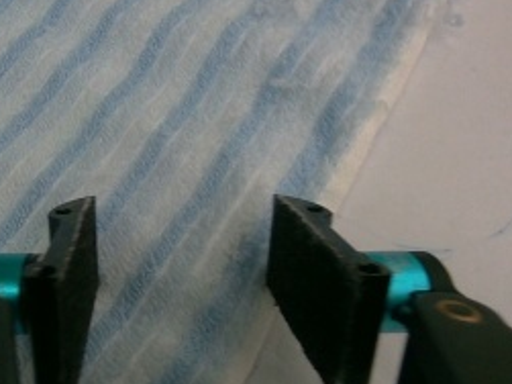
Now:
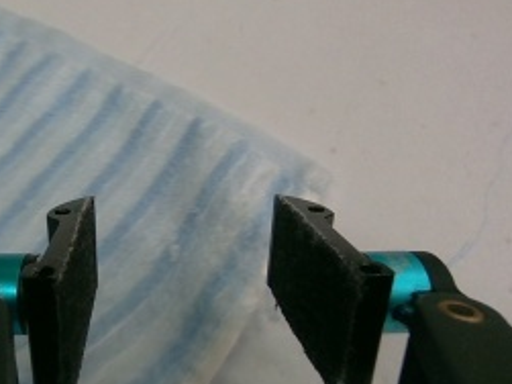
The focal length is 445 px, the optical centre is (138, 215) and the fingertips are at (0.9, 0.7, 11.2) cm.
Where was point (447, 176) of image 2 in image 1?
[502, 128]
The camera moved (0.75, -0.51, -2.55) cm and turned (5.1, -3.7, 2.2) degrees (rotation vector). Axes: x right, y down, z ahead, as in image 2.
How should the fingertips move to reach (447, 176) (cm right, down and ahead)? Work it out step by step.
In image 1: (502, 128)
Lens distortion: small
With the camera's turn undone = (502, 128) rotated by (-5.1, 3.7, -2.2) degrees = (543, 150)
Parallax in x = 543 - 447 = 96 px
Pixels from centre = 543 - 138 = 405 px
Depth = (focal length * move right - pixels from centre * move ahead) / parallax = (445 * 0.75 - 405 * (-2.55)) / 96 = (333.75 - (-1032.75)) / 96 = 1366.5 / 96 = 14.2 cm
Right of the camera ≈ 10.0 cm
Down from the camera ≈ -1.3 cm
Offset = (right, down, depth) - fingertips = (10.0, -1.3, 14.2) - (0.9, 0.7, 11.2) = (9.1, -2.0, 3.0) cm
Between the fingers? no
